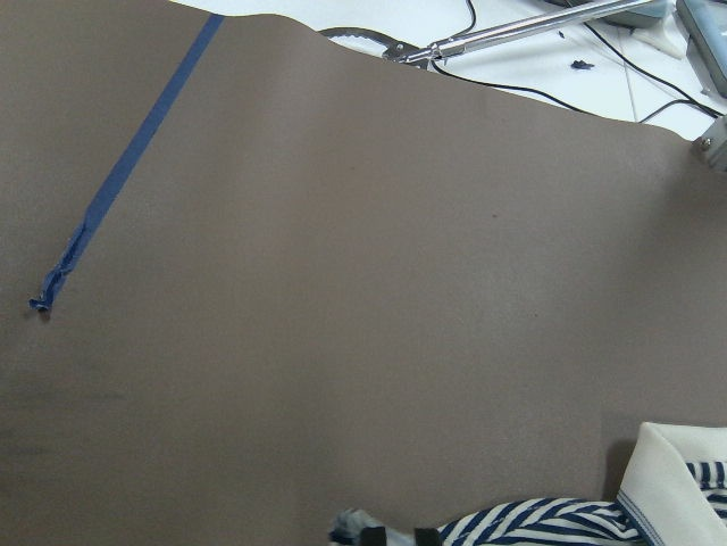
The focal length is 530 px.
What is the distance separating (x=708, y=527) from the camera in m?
0.22

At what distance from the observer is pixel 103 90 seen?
0.32m

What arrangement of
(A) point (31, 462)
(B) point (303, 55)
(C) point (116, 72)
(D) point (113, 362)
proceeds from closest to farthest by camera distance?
(A) point (31, 462), (D) point (113, 362), (C) point (116, 72), (B) point (303, 55)

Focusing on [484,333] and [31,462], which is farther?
[484,333]

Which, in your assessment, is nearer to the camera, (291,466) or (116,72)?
(291,466)

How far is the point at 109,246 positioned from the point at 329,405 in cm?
13.5

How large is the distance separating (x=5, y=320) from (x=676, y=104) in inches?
27.41

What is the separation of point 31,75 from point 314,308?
0.23 m

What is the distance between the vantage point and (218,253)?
0.27m

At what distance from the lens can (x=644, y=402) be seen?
0.27 metres

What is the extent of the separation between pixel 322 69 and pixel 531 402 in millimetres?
258

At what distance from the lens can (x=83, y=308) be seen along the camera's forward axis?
24.2 cm

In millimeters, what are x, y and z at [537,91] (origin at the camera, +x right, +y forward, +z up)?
(193, 587, 205)

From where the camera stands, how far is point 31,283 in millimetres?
244

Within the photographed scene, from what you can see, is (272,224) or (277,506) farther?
(272,224)

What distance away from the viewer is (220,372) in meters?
0.24

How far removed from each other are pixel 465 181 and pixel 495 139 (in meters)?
0.05

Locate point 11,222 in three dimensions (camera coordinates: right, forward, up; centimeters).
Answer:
(-17.4, 26.0, 2.6)

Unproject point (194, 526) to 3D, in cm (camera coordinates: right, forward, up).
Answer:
(-6.5, 20.3, -9.6)

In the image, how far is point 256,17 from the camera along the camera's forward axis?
0.39m

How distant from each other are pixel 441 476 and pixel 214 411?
0.336 feet

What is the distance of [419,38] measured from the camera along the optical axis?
23.84 inches

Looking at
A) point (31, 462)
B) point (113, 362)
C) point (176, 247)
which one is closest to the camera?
point (31, 462)
